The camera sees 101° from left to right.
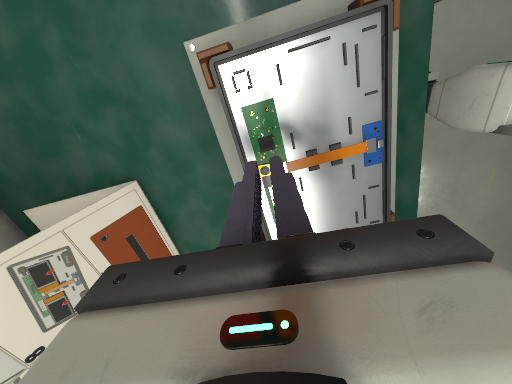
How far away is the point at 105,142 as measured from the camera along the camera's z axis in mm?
270

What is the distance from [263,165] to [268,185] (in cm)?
2.3

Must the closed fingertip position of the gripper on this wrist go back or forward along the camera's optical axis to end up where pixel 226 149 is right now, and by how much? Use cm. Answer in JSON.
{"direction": "forward", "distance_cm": 5.9}

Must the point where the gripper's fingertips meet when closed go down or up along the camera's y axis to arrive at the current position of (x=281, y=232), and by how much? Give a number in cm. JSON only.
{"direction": "down", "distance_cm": 4.0}

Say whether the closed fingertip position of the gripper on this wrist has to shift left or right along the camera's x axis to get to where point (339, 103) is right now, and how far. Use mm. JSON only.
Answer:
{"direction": "right", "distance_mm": 76}

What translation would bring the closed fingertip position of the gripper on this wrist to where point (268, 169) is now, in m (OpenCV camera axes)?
(0.003, 0.000, -0.005)

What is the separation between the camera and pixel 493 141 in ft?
3.51

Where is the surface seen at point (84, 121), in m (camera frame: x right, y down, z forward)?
(-0.209, -0.086, 0.259)

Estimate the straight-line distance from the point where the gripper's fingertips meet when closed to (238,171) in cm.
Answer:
7.9

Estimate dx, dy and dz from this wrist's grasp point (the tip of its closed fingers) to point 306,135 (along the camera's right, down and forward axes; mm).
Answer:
(46, -40, 23)

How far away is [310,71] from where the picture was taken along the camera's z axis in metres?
0.20

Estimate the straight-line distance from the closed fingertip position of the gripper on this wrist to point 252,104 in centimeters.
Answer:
6.9

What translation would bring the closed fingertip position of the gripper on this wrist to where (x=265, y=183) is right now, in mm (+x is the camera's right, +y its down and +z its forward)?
(1, 13, 6)

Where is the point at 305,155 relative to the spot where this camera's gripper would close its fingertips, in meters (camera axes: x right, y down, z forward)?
(0.047, -0.020, 0.033)

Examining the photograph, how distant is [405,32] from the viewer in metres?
0.21

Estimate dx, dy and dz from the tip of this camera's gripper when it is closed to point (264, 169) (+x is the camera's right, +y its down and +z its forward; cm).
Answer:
(-0.1, 0.0, -0.5)

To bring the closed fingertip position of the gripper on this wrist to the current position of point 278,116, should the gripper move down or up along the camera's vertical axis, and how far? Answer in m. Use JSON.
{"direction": "up", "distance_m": 0.057}

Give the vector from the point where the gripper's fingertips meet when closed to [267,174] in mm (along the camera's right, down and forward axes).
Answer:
(2, 4, -3)
